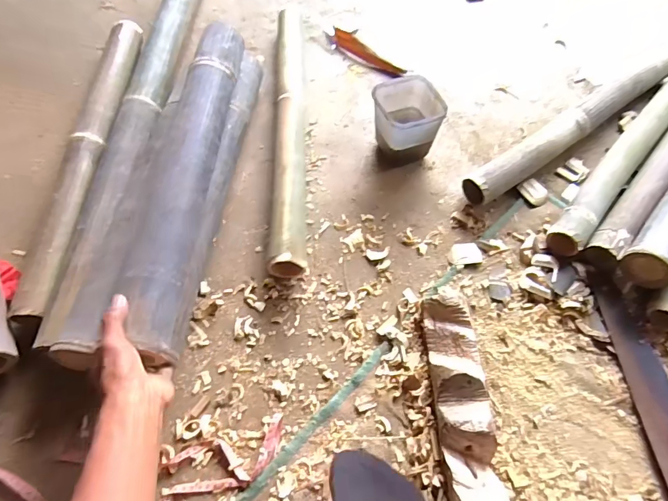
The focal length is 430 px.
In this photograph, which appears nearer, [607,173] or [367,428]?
[367,428]

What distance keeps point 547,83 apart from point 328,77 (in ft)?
1.595

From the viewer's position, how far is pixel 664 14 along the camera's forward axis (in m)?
1.075

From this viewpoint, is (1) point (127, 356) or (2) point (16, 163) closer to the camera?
(1) point (127, 356)

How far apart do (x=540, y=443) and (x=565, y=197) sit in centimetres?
43.8

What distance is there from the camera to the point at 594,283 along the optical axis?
684 millimetres

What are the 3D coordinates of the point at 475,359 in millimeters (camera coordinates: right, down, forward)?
(206, 159, 615)

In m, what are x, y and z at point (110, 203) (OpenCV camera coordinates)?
(-0.344, -0.073, 0.709)

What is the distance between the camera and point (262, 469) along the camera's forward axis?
587mm

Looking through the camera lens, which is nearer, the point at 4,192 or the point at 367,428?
the point at 367,428

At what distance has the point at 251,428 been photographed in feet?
2.029

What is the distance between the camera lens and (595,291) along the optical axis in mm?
677

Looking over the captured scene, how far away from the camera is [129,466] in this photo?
16.28 inches

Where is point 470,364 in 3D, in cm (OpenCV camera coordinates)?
(19.8, 16.5, 61.3)

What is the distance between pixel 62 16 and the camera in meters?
0.988

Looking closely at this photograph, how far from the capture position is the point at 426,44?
38.78 inches

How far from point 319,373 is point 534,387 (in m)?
0.322

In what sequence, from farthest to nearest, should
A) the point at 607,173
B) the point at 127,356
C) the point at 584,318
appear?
the point at 607,173 → the point at 584,318 → the point at 127,356

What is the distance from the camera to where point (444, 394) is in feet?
1.915

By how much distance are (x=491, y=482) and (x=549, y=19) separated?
1050 millimetres

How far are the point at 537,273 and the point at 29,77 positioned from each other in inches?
40.58

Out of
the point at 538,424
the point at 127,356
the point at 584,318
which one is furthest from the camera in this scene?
the point at 584,318

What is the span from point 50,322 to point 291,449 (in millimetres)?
365
